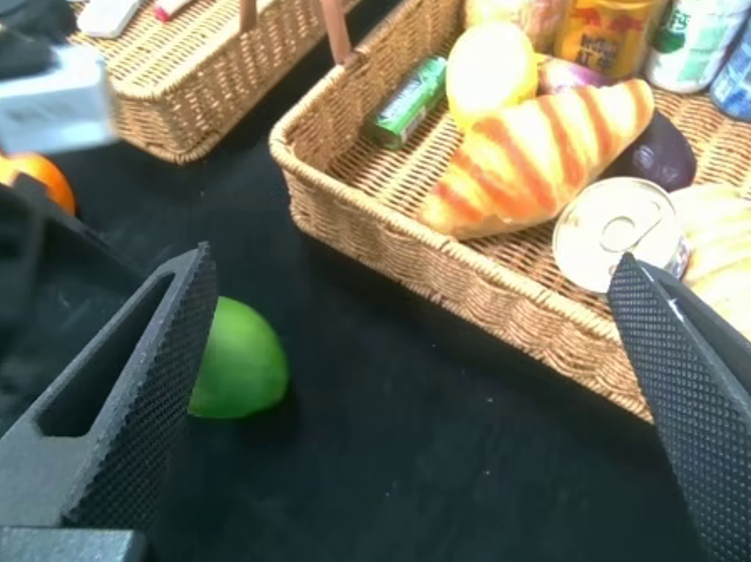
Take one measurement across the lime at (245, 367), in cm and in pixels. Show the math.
Real size ≈ 5.7 cm
Endpoints: (232, 419), (260, 314)
Size in the image = √((260 - 232)² + (419 - 314)²) = 109 px
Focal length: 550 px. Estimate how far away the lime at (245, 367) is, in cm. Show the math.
Distance from the camera = focal length × real size / size in the image = 550 × 5.7 / 109 = 28.8 cm
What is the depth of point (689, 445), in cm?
9.8
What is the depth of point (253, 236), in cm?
37.4
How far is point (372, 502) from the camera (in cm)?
29.0
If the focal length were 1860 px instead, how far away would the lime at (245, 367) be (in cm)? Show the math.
Distance from the camera = focal length × real size / size in the image = 1860 × 5.7 / 109 = 97.3 cm
